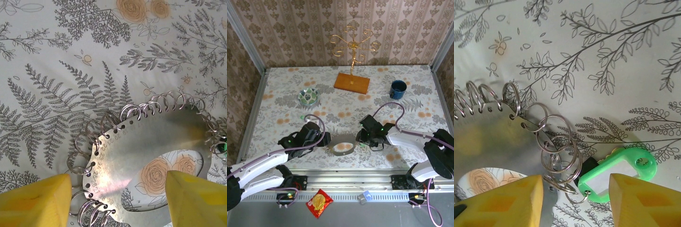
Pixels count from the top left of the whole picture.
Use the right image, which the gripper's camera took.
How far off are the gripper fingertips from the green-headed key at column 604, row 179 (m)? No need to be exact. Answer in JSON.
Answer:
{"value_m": 0.02}
